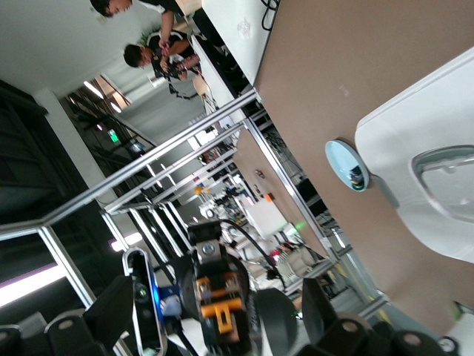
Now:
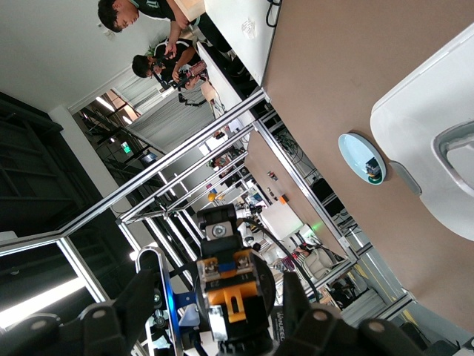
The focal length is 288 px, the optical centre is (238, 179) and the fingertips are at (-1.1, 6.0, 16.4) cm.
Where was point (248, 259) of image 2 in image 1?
[235, 279]
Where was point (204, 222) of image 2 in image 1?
[194, 236]
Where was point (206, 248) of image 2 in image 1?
[199, 270]
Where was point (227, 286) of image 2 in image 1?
[217, 302]
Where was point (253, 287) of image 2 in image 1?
[239, 303]
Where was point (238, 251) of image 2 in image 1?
[226, 273]
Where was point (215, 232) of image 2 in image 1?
[205, 250]
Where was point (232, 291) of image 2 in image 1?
[221, 306]
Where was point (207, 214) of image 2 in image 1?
[197, 230]
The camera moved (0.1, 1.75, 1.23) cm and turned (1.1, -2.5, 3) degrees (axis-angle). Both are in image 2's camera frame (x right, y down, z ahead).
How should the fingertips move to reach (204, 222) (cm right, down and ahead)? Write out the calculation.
Match in image 1: (194, 236)
Lens distortion: small
With the camera's turn undone = (194, 236) rotated by (-1.1, 2.5, -3) degrees = (210, 243)
Shift in y = 243 - 222 = 21 px
Pixels from centre = 243 - 179 = 64 px
Depth = (focal length * move down - pixels from centre * move ahead) / shift = (288 * 1.75 - 64 * 1.23) / 21 = (504 - 78.72) / 21 = 425.28 / 21 = 20.3 cm
Right of the camera = (x - centre x) * depth / focal length = (204 - 238) * 20.3 / 288 = -2.4 cm
Down from the camera = (y - centre y) * depth / focal length = (222 - 179) * 20.3 / 288 = 3.0 cm
From the fingertips = (right, down, depth) - fingertips = (-2.4, 3.0, 20.3) - (-1.1, 6.0, 16.4) = (-1.3, -3.0, 3.9) cm
If I closed now, would that point be between the fingertips? no
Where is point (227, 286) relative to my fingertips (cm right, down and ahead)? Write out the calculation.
Match in image 1: (217, 302)
Lens distortion: small
With the camera's turn undone = (217, 302) rotated by (-1.1, 2.5, -3) degrees = (236, 309)
Shift in y = 309 - 286 = 23 px
Pixels from centre = 309 - 179 = 130 px
Depth = (focal length * move down - pixels from centre * move ahead) / shift = (288 * 1.75 - 130 * 1.23) / 23 = (504 - 159.9) / 23 = 344.1 / 23 = 15.0 cm
Right of the camera = (x - centre x) * depth / focal length = (227 - 238) * 15.0 / 288 = -0.6 cm
Down from the camera = (y - centre y) * depth / focal length = (286 - 179) * 15.0 / 288 = 5.6 cm
From the fingertips = (right, down, depth) - fingertips = (-0.6, 5.6, 15.0) - (-1.1, 6.0, 16.4) = (0.5, -0.4, -1.4) cm
If I closed now, would that point be between the fingertips? yes
